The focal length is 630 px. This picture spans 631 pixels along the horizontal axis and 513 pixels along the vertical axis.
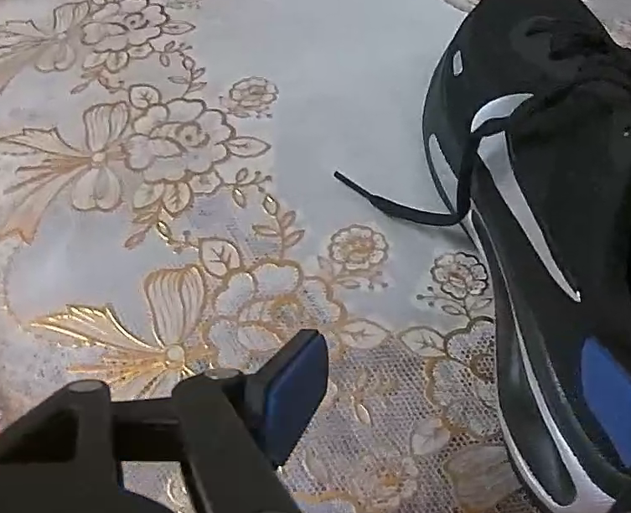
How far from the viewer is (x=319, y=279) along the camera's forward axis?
0.262 metres

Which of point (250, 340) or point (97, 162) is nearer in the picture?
point (250, 340)

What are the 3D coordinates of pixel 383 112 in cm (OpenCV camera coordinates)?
(3.5, -7.6, 32.4)

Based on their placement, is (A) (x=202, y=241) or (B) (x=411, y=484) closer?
(B) (x=411, y=484)

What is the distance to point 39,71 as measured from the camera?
331 mm

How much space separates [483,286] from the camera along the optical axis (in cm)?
26.3

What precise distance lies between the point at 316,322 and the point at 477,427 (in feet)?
0.245

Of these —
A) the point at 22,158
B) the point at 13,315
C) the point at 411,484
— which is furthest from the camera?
the point at 22,158

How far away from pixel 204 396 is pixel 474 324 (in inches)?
6.79

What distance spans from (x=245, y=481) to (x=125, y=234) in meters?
0.213

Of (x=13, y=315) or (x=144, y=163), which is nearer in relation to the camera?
(x=13, y=315)

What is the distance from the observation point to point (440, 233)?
0.915 ft

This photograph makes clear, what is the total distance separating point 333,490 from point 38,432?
0.142 m

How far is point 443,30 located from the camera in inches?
14.72

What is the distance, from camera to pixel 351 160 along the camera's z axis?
302mm

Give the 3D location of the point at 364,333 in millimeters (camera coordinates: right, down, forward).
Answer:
(19, 30, 248)

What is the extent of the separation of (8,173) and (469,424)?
24.3 cm

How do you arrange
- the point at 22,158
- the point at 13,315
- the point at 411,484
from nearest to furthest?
the point at 411,484
the point at 13,315
the point at 22,158

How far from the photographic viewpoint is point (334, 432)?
0.732 feet

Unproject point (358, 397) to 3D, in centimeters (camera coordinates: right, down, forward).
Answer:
(1.5, 5.3, 23.2)

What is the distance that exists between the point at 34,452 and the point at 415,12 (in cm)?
36.8

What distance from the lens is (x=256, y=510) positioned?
0.225 ft

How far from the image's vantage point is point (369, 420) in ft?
0.742
